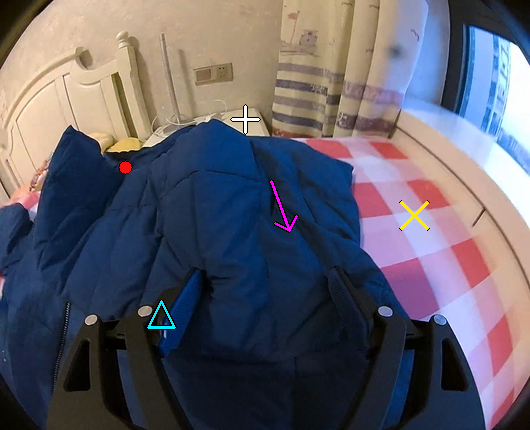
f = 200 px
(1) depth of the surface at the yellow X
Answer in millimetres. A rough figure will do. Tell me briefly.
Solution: 183 mm, roughly.
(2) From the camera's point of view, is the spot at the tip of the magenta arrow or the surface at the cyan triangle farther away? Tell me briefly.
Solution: The spot at the tip of the magenta arrow, I'd say.
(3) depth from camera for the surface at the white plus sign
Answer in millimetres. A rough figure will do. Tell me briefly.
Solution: I'd estimate 759 mm.
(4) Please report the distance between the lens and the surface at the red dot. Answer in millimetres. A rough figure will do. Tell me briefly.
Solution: Looks like 236 mm.
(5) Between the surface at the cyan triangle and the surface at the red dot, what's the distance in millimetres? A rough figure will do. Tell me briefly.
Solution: ~256 mm
